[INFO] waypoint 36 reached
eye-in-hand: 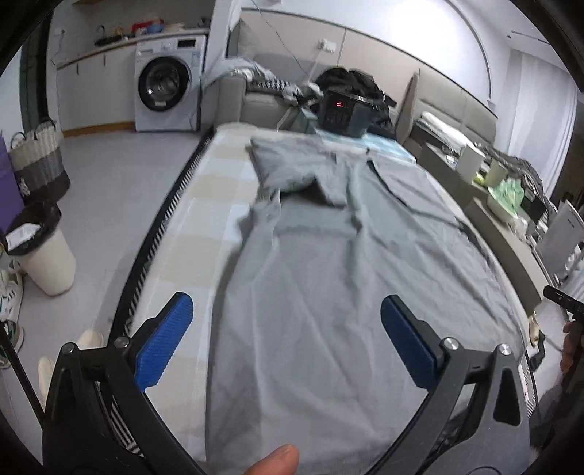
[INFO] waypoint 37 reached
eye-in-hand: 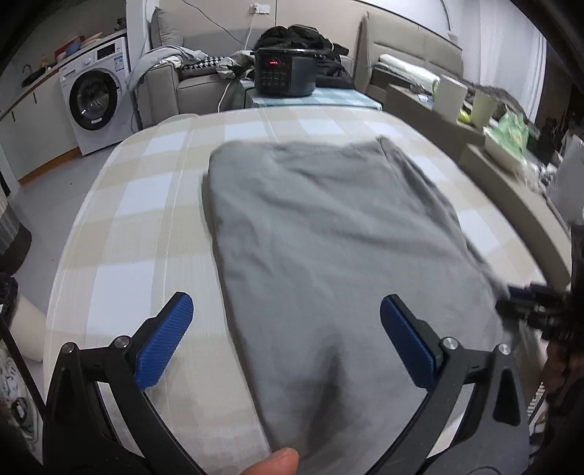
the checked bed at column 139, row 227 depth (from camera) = 24.4 cm.
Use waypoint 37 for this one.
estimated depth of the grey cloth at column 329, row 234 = 21.2 cm.
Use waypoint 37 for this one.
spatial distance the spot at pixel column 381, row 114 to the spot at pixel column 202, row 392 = 74.1 cm.
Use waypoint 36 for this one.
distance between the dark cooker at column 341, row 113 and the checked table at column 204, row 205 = 99.0 cm.
